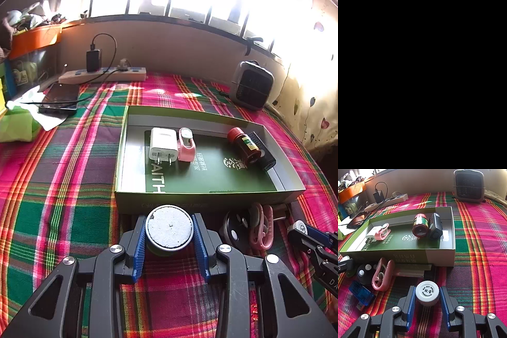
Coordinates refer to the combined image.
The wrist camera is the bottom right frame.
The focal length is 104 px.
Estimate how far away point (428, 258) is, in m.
0.14
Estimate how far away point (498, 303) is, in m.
0.10
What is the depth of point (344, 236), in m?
0.31
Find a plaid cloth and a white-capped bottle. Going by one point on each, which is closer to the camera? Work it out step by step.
Plaid cloth: at (503, 268), depth: about 13.1 cm
White-capped bottle: at (427, 293), depth: about 11.1 cm
Depths: 11.1 < 13.1
Closer to the camera: white-capped bottle
